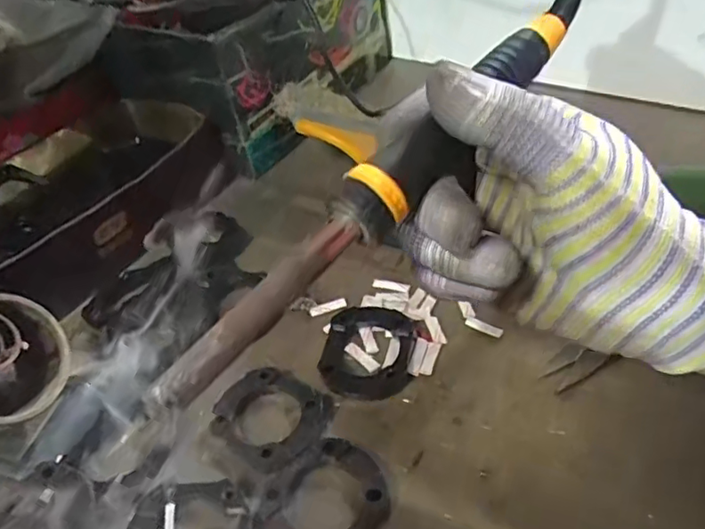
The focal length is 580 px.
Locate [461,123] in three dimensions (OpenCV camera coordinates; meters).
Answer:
(0.035, -0.046, 0.188)

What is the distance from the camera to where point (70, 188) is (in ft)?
1.481

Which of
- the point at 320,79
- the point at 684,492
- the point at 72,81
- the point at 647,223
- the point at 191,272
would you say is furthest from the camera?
the point at 320,79

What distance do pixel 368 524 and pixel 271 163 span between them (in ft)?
1.043

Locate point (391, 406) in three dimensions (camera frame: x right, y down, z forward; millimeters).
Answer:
(21, 76, 309)

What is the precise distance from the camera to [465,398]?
12.12 inches

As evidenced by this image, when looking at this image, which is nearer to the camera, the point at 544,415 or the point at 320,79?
the point at 544,415

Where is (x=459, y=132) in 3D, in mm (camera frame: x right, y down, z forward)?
(35, -44, 191)

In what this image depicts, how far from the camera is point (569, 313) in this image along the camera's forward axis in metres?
0.217

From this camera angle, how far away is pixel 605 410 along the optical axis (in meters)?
0.294

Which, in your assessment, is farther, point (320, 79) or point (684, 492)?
point (320, 79)

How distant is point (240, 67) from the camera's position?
43.5cm

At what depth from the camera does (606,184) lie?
0.606ft

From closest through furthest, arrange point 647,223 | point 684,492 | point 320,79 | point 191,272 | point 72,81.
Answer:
1. point 647,223
2. point 684,492
3. point 191,272
4. point 72,81
5. point 320,79

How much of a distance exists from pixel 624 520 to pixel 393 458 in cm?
10.6

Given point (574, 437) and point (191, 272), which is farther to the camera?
point (191, 272)

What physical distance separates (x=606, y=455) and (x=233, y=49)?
1.175ft

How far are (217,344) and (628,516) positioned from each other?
0.201 m

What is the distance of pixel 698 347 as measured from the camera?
0.210 meters

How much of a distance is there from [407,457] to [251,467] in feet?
0.256

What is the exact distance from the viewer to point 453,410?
30.5cm

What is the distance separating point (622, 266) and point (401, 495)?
0.503 ft

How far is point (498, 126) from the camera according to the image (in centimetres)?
18.5
